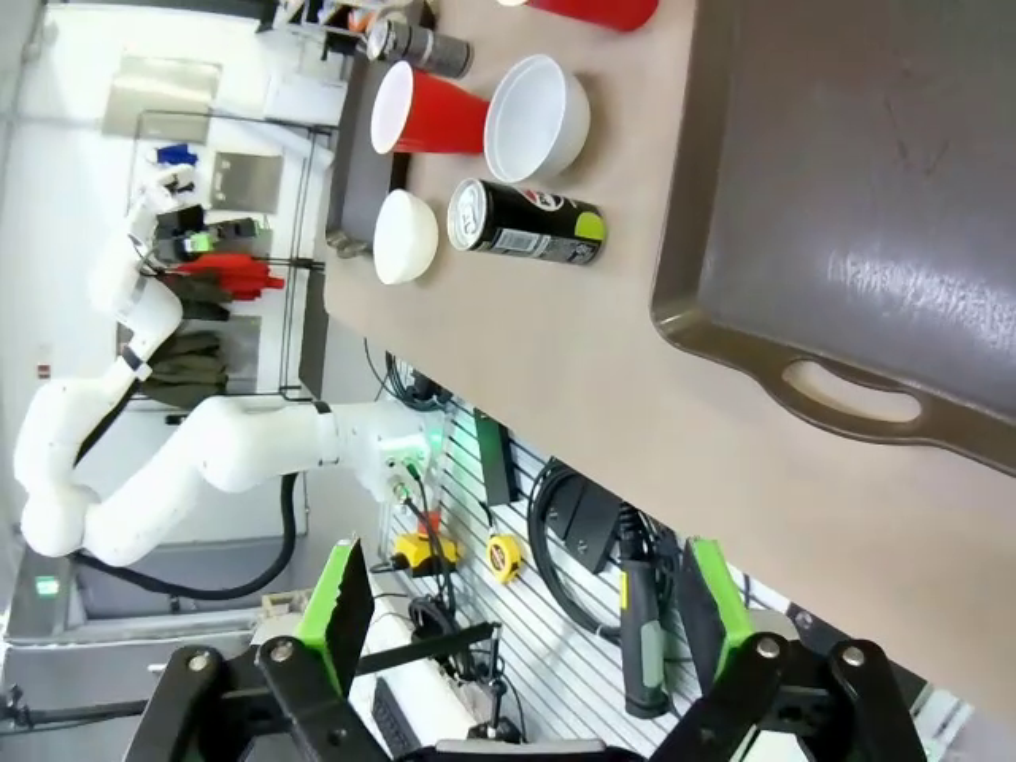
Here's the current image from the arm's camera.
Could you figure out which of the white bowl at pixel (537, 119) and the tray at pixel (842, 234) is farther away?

The white bowl

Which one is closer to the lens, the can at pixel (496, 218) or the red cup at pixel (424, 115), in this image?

The can

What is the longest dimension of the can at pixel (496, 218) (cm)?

12.2 cm

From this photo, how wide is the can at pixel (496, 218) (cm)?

5.0 cm

